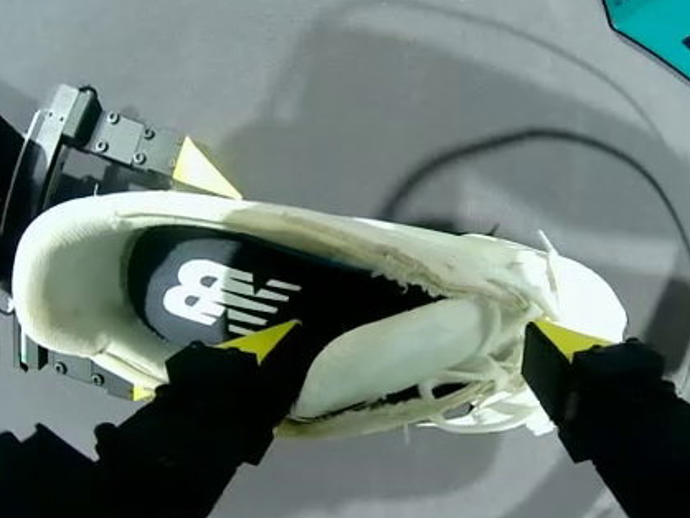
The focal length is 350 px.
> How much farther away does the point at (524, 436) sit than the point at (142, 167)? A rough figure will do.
72 millimetres
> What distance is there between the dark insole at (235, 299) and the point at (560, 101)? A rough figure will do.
256 millimetres
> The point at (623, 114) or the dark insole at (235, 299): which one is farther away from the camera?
the point at (623, 114)
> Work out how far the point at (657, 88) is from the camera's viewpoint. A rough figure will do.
219 millimetres
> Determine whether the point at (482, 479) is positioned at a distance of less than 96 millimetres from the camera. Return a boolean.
false
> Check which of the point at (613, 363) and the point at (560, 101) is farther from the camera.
the point at (560, 101)
